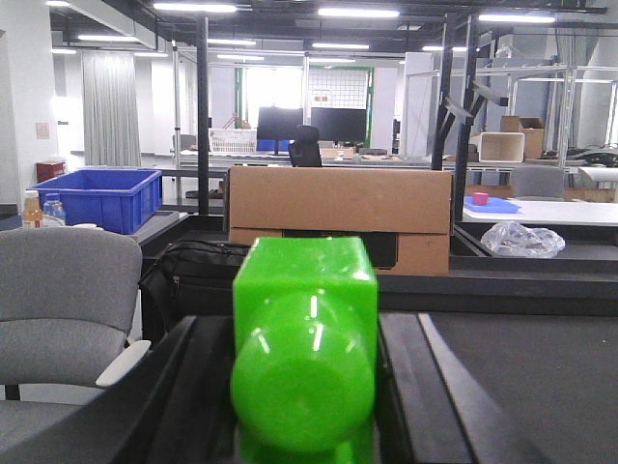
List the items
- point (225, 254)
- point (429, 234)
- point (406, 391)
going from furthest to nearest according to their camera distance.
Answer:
1. point (429, 234)
2. point (225, 254)
3. point (406, 391)

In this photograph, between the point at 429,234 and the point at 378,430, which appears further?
the point at 429,234

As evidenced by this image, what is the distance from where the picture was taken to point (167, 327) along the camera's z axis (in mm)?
836

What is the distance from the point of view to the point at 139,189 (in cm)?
161.2

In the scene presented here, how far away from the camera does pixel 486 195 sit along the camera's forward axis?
2323 millimetres

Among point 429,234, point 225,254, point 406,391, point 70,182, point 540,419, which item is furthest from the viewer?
point 70,182

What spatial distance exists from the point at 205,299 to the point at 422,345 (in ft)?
2.53

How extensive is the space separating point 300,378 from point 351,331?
1.3 centimetres

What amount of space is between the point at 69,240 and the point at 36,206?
28.5 cm

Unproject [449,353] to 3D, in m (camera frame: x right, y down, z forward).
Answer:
(0.029, 0.028, 0.093)

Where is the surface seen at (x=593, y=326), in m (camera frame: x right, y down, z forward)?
(0.570, 0.223, 0.924)

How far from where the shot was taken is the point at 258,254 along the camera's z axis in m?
0.11

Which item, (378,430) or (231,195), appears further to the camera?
(231,195)

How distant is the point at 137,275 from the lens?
1.21 metres

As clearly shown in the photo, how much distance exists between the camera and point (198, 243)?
88.1 centimetres

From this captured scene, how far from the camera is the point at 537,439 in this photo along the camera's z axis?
62.6 centimetres

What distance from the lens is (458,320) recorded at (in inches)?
37.04

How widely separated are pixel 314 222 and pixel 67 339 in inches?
28.54

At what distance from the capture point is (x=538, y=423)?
628 mm

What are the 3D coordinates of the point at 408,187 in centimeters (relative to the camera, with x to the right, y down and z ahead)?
(22.5, -4.7, 96.1)

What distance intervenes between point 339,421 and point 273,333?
1.8 cm

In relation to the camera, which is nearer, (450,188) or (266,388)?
(266,388)
